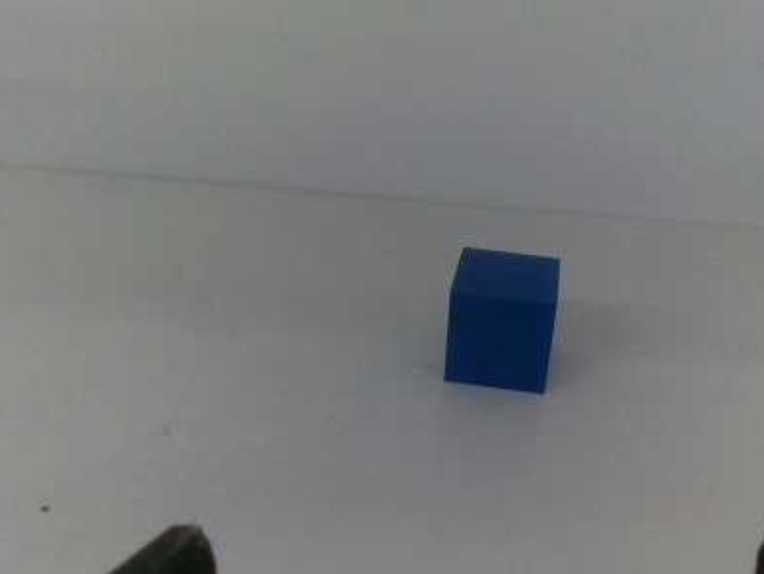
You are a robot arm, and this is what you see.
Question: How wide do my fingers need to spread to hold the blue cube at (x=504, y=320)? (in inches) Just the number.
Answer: 2.0

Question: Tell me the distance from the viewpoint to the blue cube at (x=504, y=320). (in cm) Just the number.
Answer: 42.1

